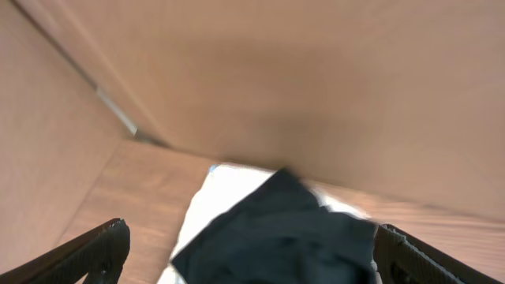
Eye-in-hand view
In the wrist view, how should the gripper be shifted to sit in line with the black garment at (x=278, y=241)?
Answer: 2.9 centimetres right; 16.4 centimetres down
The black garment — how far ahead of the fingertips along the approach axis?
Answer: 14.7 centimetres
